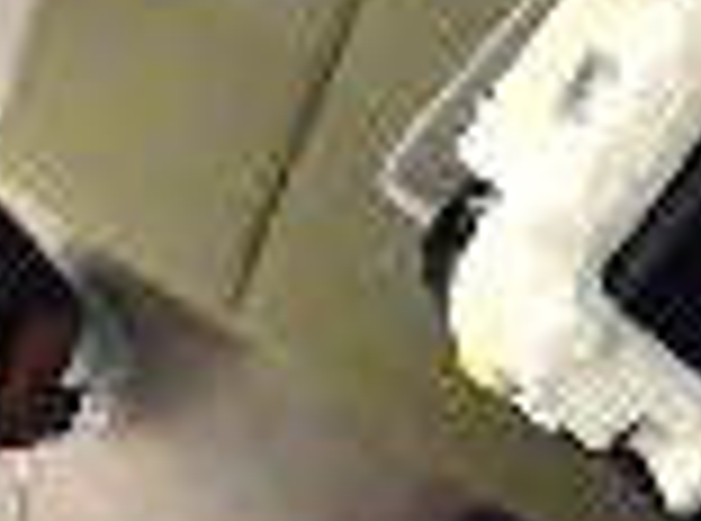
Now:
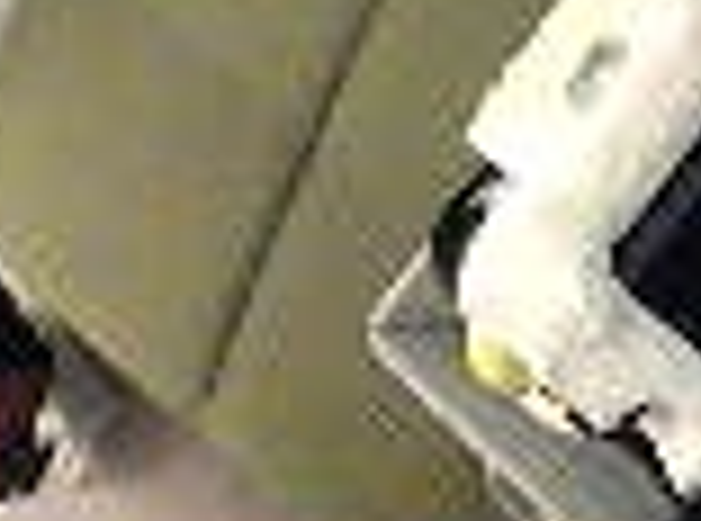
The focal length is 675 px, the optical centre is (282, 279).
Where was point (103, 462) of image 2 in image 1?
[128, 409]
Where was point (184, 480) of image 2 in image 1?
[210, 421]
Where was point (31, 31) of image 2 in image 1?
[69, 2]
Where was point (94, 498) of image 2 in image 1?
[122, 442]
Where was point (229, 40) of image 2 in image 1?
[253, 0]
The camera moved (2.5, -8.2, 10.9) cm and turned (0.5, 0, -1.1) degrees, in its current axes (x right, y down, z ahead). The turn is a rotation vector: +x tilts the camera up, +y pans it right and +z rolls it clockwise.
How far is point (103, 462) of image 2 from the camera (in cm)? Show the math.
Match in image 1: (128, 409)
Lens distortion: too large to triangulate
Estimated depth ≈ 133.7 cm
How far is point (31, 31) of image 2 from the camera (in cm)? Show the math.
Match in image 1: (69, 2)
Lens distortion: too large to triangulate
Estimated depth ≈ 84.5 cm
